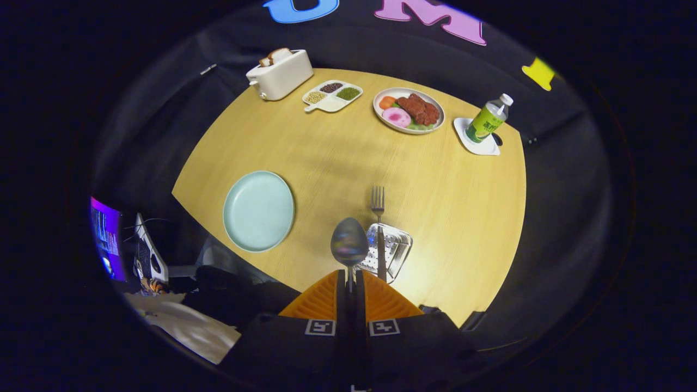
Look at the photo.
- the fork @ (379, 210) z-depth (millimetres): 368
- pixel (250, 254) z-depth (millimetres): 363
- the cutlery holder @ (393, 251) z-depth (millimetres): 336
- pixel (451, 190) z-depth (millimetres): 369
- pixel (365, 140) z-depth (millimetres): 415
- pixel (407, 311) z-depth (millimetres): 78
